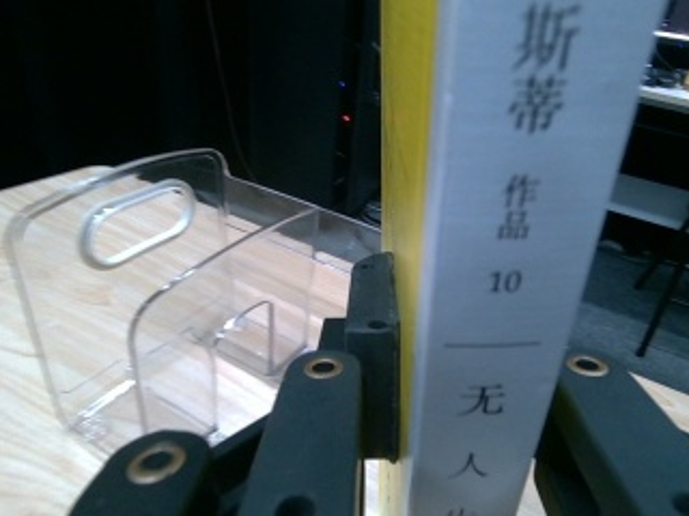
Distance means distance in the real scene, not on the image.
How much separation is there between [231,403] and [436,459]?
0.931 feet

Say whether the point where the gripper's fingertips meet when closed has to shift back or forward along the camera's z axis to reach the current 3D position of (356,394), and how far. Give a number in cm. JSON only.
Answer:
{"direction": "back", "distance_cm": 4.5}

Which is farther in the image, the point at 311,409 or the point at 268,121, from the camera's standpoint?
the point at 268,121

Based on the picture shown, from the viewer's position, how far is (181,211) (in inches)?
13.10

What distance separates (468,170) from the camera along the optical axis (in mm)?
43

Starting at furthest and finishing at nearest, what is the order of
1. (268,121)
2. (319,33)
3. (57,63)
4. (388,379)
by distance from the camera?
(268,121)
(319,33)
(57,63)
(388,379)

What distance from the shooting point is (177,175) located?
0.302 meters

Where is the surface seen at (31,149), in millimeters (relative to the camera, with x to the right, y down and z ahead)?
(-796, -278, 1265)

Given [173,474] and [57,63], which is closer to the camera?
[173,474]

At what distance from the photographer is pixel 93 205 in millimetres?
259

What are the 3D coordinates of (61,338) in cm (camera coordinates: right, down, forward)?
(-15.5, 4.4, 27.1)

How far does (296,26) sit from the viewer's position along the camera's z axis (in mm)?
1414

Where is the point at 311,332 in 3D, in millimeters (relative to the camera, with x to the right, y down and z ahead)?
(-24, 55, 349)

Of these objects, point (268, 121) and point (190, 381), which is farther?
point (268, 121)

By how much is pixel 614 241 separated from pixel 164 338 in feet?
6.848

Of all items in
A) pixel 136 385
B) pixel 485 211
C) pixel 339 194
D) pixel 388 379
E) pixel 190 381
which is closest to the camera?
pixel 485 211

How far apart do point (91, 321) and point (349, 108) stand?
1408mm

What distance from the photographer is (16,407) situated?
0.311 metres

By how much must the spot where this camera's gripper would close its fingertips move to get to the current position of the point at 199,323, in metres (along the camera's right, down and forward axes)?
(-0.092, 0.027, 0.135)

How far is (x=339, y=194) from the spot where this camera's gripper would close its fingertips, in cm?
166.1

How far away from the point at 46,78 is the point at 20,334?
1.107 m

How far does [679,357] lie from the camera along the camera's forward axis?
1.334m

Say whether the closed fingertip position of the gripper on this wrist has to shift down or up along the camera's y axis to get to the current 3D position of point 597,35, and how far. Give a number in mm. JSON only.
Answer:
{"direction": "up", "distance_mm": 25}

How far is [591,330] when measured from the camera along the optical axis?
142.7 cm

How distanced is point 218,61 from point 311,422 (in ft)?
4.947

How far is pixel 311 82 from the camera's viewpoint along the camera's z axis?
1.495m
